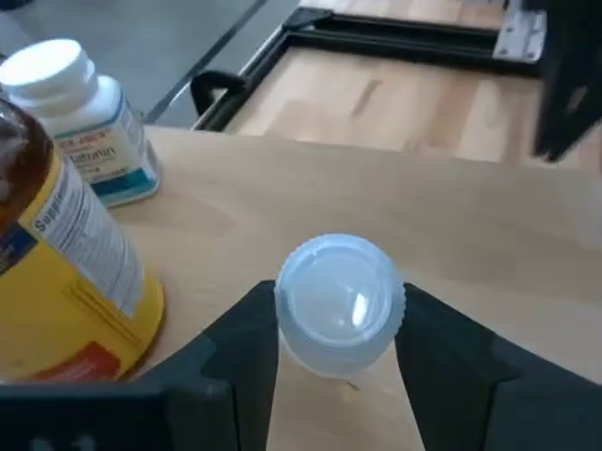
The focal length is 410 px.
**Question:** How far away from the viewer does the small white bottle at pixel 336,302 sit? (in cm)
**Answer:** 9.6 cm from the camera.

**Question:** Depth estimate for the spot at 329,365, please. (in cm)
**Answer:** I'd estimate 9.4 cm.

**Question:** How far is it from the small white bottle at pixel 336,302 over to the spot at 65,199? (in cm)
**Answer:** Close to 9.1 cm.

**Question:** What's the depth of the spot at 480,173 in this frame? (in cm)
**Answer:** The spot at 480,173 sits about 21.5 cm away.

**Question:** am i right that the spot at 174,340 is further from camera than the spot at 452,80
**Answer:** No.

**Question:** Estimate the distance from the camera to the spot at 65,199. (in cm)
**Answer:** 12.6 cm from the camera.

**Question:** Which one is less deep in the scene, the spot at 475,410 or the spot at 534,184?
**Answer:** The nearer one is the spot at 475,410.

